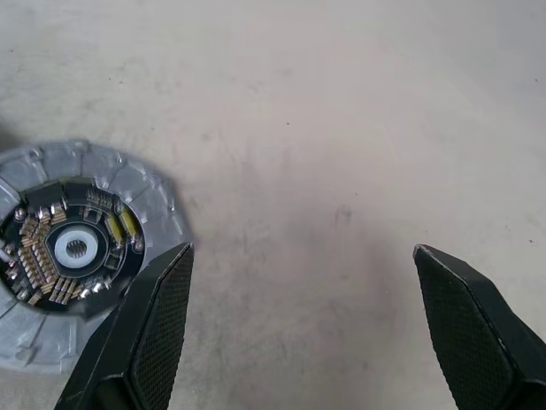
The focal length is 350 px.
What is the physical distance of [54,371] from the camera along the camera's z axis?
111 mm

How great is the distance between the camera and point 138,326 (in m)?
0.067

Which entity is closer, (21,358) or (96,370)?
(96,370)

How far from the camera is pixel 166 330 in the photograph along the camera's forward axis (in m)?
0.077

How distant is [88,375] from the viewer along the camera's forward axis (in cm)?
6.0

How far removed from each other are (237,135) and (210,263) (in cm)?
7.4

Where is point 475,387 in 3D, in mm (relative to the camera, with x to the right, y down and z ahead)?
(42, 38, 72)

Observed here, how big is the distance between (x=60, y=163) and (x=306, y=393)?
0.427 ft

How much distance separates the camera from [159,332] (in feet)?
0.239

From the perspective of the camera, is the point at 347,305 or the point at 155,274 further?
the point at 347,305

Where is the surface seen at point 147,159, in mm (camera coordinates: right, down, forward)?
(-61, -22, 167)

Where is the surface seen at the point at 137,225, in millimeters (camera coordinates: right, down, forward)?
(-54, 8, 139)

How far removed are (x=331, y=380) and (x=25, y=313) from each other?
0.110m

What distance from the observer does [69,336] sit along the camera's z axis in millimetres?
115

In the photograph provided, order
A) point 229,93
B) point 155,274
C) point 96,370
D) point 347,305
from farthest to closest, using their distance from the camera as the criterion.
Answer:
point 229,93
point 347,305
point 155,274
point 96,370

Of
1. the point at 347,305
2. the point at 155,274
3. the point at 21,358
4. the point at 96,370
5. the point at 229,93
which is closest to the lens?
the point at 96,370

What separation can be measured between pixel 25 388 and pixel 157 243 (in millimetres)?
62

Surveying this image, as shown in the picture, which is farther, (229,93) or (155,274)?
(229,93)

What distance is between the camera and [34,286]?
118 millimetres

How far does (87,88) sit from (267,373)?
6.47 inches

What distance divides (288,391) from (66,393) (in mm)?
90

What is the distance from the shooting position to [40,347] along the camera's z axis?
11.1 centimetres

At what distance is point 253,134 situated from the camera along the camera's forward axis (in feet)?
0.622
